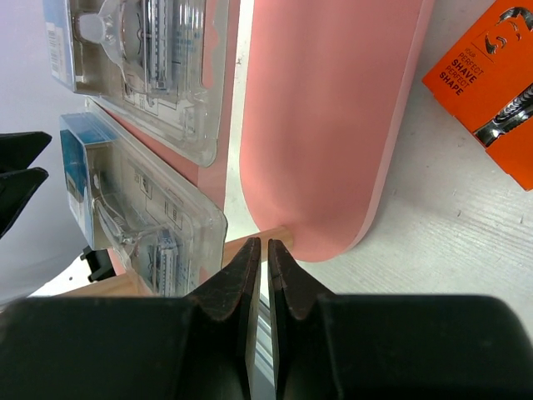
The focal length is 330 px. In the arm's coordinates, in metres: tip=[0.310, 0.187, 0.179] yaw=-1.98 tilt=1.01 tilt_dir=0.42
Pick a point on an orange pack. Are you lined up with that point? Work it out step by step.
Orange pack: pixel (481, 81)
Where the gripper would land, going straight down: (428, 186)
Offset right in the image: about 0.033 m
Offset up in the image: about 0.075 m
Image right, in the arm's axes = (cos(yaw), sin(yaw)) = (cos(-1.98), sin(-1.98)) = (-0.398, -0.917)
Image up, in the arm's axes = (-sin(yaw), cos(yaw)) = (0.917, -0.398)
Move = offset right * image right + offset up * image up = 0.033 * (-0.398, -0.917) + 0.075 * (0.917, -0.398) = (0.056, -0.060) m
New position = tip + move = (0.310, 0.187) + (0.056, -0.060) = (0.366, 0.127) m
Length of the move = sqrt(0.056^2 + (-0.060)^2) = 0.082 m
Lined up (within 0.02 m)? 0.082 >= 0.02, so no
